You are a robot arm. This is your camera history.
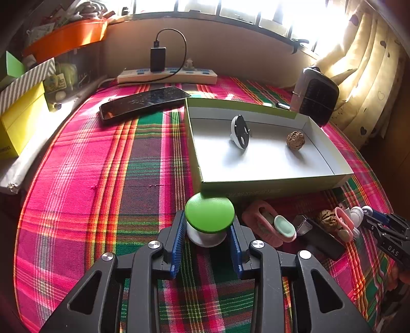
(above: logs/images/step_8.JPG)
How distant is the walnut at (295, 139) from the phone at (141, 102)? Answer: It's about 24.9 cm.
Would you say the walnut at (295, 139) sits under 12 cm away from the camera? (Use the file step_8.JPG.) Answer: no
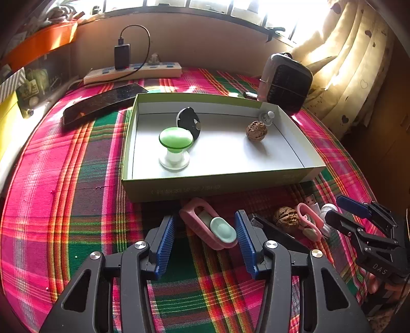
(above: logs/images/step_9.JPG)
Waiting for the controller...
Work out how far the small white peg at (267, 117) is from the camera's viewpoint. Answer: That's 23.8 cm.
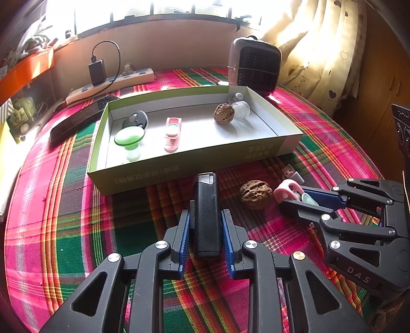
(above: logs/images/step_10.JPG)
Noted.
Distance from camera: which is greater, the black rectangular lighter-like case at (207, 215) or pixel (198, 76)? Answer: My answer is pixel (198, 76).
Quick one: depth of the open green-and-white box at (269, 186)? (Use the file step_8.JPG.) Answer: About 13.2 cm from the camera.
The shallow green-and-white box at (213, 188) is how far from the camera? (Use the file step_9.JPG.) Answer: Close to 13.8 cm.
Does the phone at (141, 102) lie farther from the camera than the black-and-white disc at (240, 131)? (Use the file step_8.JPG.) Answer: yes
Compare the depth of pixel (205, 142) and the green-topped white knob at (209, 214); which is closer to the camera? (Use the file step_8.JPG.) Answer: Should be the green-topped white knob at (209, 214).
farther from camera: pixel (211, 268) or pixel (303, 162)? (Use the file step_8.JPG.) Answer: It's pixel (303, 162).
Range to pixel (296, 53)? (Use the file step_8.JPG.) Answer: I'd say 39.8 cm.
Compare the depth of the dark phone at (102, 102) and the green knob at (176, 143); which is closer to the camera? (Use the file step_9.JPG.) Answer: the green knob
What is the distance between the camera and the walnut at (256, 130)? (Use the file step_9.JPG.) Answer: 20.1 cm from the camera.
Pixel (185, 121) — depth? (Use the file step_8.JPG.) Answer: That's 19.3 cm.
